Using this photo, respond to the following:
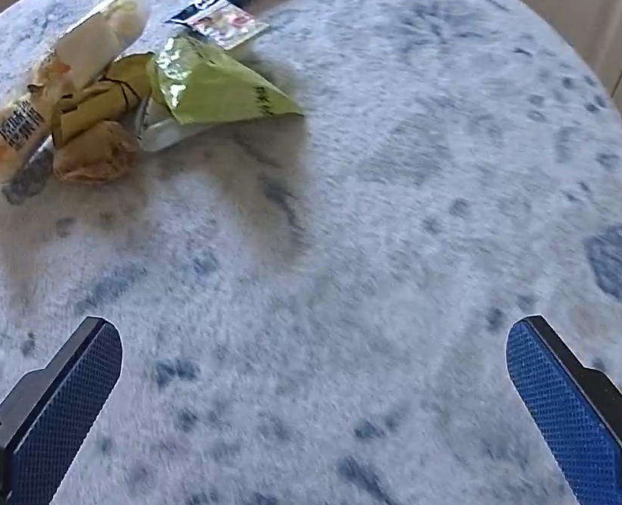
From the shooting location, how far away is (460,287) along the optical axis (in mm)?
179

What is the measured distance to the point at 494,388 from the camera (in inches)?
6.27

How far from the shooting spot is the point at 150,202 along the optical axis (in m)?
0.21

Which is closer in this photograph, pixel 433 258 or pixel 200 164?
pixel 433 258

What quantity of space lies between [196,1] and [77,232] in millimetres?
169

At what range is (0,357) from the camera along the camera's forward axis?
0.18 metres

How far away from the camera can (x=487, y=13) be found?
0.26 metres

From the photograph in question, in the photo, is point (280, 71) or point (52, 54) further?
point (280, 71)

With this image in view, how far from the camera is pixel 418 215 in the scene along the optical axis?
19.6 centimetres

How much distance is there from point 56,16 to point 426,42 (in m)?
0.30

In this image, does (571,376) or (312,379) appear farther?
(312,379)

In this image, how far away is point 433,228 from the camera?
192mm

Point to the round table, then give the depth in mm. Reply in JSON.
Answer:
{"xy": [398, 219], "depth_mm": 196}

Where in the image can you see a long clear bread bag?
(63, 82)

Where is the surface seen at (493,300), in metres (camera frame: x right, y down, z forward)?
(0.071, 0.020, 0.175)

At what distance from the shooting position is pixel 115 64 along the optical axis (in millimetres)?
225

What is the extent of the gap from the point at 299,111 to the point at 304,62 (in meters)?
0.04

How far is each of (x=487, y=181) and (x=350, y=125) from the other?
71mm

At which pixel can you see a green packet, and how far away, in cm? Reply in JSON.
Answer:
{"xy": [215, 86], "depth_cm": 19.4}

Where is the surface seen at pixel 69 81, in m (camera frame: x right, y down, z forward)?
(-0.126, -0.084, 0.207)
